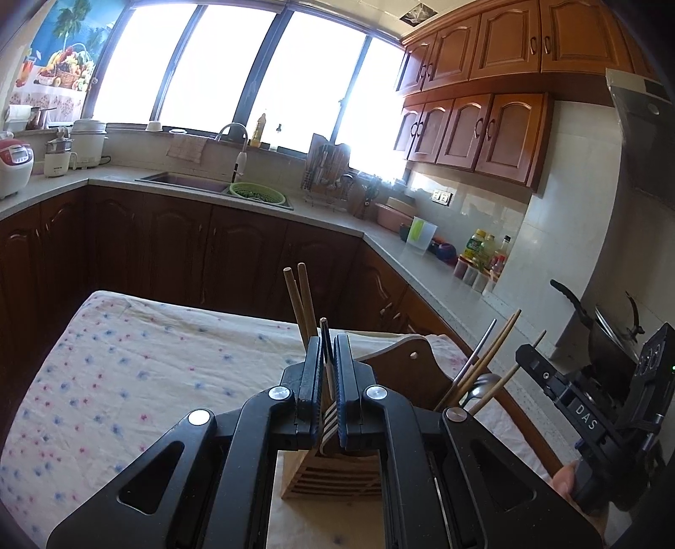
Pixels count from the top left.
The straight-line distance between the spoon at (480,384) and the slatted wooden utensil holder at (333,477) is 152 millimetres.
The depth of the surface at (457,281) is 965 millimetres.
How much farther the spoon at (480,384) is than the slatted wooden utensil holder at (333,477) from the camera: 32 millimetres.
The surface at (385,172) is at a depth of 1809 millimetres.
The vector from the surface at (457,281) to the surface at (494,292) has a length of 173 millimetres.
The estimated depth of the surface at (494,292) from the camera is 822 millimetres.
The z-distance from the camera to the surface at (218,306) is 1254 millimetres.
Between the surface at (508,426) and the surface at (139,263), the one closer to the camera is the surface at (508,426).
